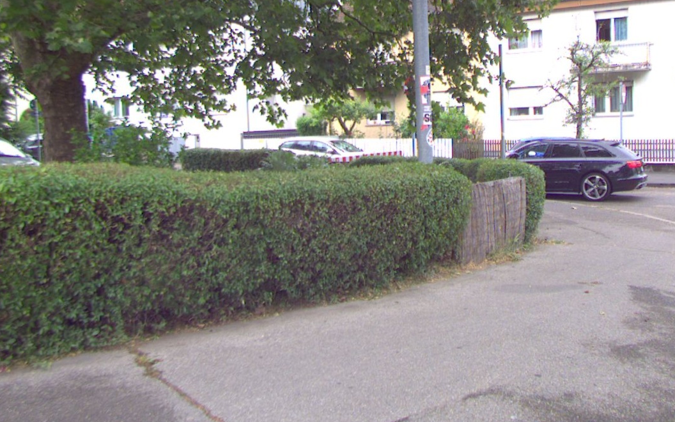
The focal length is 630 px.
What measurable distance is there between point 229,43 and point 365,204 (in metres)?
7.63

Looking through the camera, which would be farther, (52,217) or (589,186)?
(589,186)

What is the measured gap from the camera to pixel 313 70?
343 inches

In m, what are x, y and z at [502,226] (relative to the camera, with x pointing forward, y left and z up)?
(7.25, -1.90, -0.16)

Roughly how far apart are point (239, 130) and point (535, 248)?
98.2ft

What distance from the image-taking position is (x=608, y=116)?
25.4 m

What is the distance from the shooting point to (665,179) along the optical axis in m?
18.9

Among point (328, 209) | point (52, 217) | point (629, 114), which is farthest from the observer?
point (629, 114)

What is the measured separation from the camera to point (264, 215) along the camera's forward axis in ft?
15.1

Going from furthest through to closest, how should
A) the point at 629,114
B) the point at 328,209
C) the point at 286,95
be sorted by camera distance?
the point at 629,114 > the point at 286,95 > the point at 328,209

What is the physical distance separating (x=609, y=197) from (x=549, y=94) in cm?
1257

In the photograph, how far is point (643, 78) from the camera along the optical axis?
24.5 metres

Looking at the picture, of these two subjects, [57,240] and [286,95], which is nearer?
[57,240]

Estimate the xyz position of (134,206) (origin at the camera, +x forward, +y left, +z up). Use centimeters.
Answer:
(393, 122, 3)

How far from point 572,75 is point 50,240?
22.6m

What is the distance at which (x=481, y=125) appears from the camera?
90.6 feet

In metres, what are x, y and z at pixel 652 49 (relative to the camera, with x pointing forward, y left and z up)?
(24.10, -12.56, 6.15)

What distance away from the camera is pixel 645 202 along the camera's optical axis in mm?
14127

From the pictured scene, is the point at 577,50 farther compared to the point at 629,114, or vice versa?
the point at 629,114

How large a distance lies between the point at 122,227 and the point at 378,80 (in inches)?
288

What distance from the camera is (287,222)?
4767 millimetres

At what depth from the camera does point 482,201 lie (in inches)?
273

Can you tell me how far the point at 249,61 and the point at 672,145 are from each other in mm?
21382
